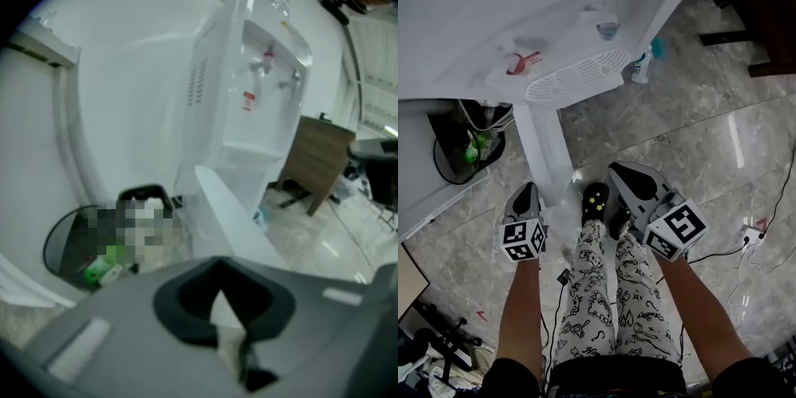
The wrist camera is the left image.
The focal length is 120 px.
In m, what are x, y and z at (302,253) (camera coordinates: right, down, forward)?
(0.596, 0.330, 0.495)

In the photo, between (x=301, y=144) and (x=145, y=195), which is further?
(x=301, y=144)

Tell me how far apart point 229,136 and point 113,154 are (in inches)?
19.35

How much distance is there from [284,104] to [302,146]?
2.547ft

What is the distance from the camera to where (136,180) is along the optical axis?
56.6cm

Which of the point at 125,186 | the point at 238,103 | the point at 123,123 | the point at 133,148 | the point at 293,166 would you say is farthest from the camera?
the point at 293,166

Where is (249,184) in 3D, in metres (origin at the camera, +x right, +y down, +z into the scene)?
(0.182, -0.054, 0.400)

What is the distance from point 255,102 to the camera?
0.718 ft

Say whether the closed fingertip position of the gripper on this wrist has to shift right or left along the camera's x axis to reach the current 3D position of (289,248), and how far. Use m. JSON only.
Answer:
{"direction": "right", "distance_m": 0.492}

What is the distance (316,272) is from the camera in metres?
0.39

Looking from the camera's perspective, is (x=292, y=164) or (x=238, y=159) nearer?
(x=238, y=159)

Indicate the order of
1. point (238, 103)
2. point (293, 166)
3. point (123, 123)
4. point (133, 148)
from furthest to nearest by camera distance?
point (293, 166), point (133, 148), point (123, 123), point (238, 103)

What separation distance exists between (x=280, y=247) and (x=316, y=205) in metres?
0.57

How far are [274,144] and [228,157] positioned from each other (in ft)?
0.66

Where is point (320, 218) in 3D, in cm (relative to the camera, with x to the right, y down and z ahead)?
(108.3, 18.5, 71.1)

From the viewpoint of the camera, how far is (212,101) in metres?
0.19

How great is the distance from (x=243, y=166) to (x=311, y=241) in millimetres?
787

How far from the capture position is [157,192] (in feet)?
1.78

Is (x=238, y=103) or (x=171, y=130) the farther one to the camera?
(x=171, y=130)

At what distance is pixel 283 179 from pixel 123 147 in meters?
1.24

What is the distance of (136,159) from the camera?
509mm

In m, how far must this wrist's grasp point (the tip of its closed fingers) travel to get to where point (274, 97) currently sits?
0.39

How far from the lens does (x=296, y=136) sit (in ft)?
2.36

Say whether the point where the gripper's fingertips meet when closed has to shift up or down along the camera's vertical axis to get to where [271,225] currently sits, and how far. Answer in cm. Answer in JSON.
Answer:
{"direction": "down", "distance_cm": 12.7}

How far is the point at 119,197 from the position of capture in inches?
18.25

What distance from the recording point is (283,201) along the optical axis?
891 mm

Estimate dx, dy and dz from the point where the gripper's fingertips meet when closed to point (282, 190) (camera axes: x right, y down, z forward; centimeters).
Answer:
(85.6, -14.3, 94.6)
